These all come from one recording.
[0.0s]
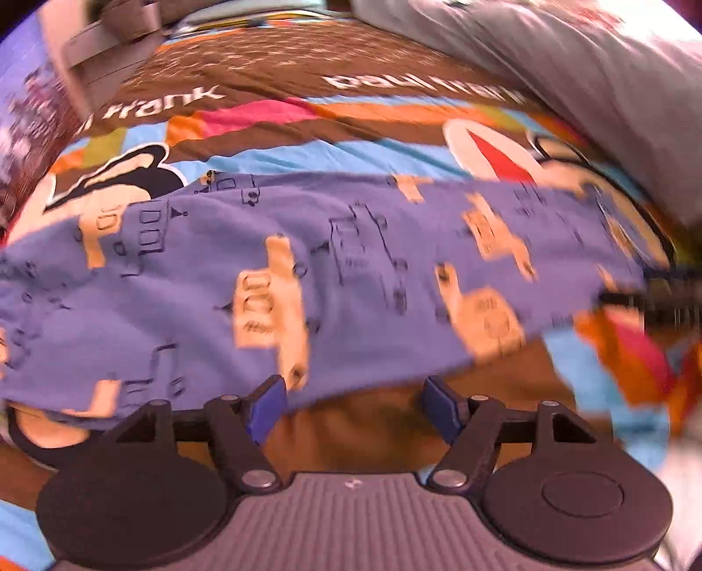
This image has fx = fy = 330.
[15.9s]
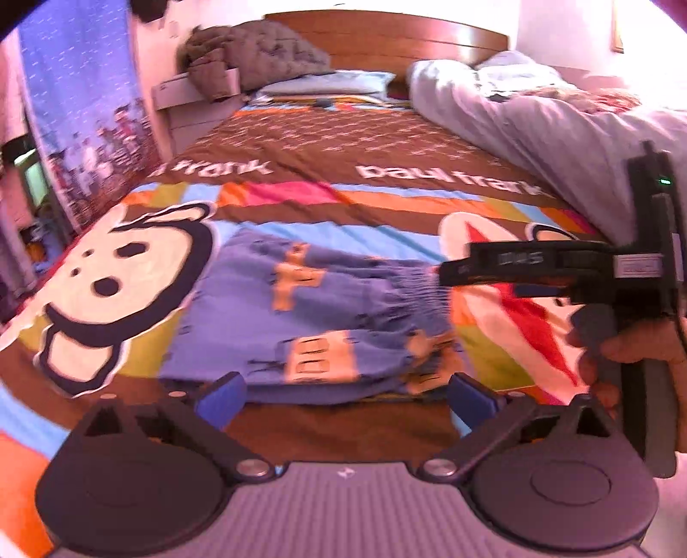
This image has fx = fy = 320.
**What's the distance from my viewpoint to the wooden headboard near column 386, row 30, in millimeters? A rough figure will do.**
1300 mm.

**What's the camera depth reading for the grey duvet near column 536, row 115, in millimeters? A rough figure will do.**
543 mm.

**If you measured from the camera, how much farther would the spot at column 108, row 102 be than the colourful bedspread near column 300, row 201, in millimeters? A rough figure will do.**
225 mm.

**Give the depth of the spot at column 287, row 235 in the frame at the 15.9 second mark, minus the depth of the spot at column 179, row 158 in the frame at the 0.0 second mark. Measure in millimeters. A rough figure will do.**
100 mm.

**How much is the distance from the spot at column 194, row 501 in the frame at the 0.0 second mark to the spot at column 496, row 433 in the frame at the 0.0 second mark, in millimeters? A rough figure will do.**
75 mm.

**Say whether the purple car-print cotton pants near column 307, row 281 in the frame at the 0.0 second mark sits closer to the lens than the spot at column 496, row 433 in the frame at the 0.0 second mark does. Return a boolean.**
False

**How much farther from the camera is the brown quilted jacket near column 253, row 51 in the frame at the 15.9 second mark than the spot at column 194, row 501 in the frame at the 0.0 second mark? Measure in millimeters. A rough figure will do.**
1008 mm.

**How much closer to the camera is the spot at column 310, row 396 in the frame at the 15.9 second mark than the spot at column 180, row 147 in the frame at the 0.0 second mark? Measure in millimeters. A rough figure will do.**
95 mm.

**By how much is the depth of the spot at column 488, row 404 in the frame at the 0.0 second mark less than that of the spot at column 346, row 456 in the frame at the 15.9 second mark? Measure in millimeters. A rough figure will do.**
79 mm.

